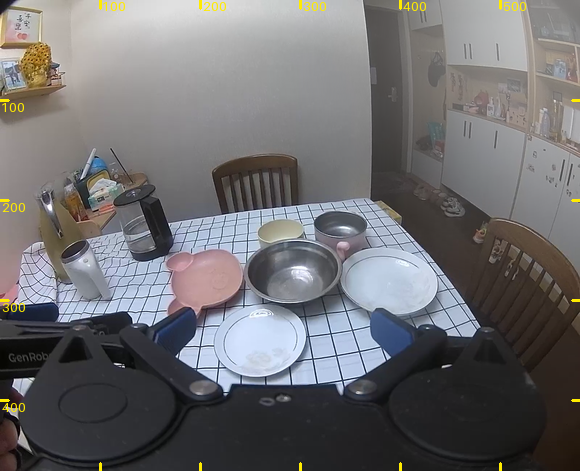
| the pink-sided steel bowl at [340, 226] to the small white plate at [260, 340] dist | 35 centimeters |
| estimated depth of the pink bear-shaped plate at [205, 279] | 59 centimeters |
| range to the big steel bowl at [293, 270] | 59 centimeters |
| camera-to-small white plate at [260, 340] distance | 44 centimeters |
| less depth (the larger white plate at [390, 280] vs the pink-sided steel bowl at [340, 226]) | the larger white plate |
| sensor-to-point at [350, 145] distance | 142 centimeters |
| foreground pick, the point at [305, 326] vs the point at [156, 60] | the point at [305, 326] |
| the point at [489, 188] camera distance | 175 centimeters |
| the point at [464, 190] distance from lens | 211 centimeters |
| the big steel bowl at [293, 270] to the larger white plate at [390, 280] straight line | 21 centimeters |
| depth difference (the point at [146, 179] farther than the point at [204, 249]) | 63 centimeters |
